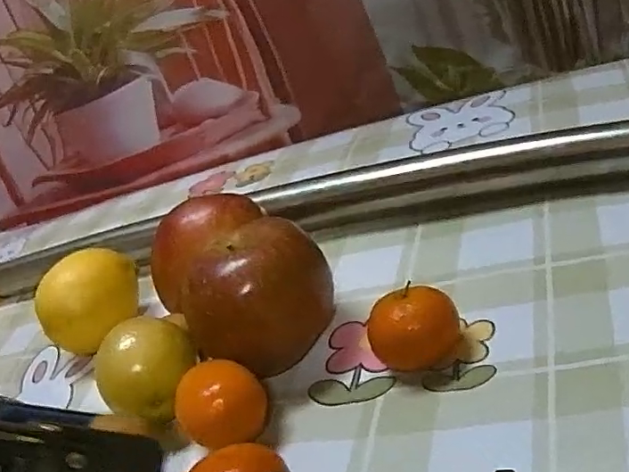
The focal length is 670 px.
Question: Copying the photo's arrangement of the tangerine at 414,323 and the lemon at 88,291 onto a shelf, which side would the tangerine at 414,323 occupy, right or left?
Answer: right

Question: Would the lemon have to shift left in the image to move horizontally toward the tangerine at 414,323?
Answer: no

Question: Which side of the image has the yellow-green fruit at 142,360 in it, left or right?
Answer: left

